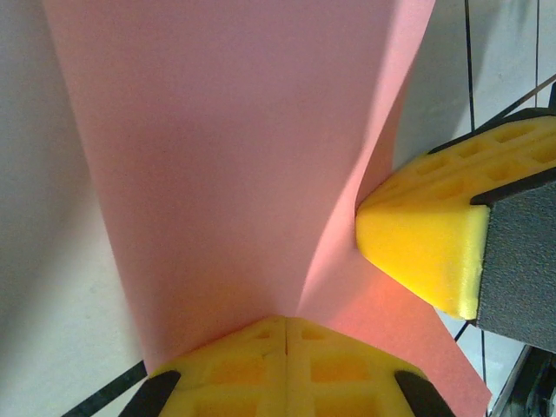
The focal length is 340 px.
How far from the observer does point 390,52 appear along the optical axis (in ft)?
0.364

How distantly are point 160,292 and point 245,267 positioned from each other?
0.068 feet

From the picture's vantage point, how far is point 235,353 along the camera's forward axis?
0.235 feet

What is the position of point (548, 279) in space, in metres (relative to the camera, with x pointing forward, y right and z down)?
(0.081, 0.065, 0.016)

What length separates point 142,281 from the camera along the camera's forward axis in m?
0.069

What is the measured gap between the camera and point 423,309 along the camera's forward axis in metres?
0.145

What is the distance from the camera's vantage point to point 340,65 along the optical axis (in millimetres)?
96

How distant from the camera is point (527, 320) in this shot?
86mm

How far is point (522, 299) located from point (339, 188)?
0.179 feet

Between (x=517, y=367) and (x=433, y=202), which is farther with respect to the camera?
(x=517, y=367)

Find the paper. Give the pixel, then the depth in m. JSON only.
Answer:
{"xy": [226, 156], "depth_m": 0.076}

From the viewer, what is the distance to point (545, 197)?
0.244ft

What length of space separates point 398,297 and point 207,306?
0.276 ft

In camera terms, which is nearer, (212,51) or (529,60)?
(212,51)

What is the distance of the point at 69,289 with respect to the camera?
6.1 centimetres

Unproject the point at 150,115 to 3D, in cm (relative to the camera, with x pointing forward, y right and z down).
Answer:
(6.4, -2.4, -1.8)

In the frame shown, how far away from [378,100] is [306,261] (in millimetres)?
57

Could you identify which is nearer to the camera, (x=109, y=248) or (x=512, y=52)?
(x=109, y=248)
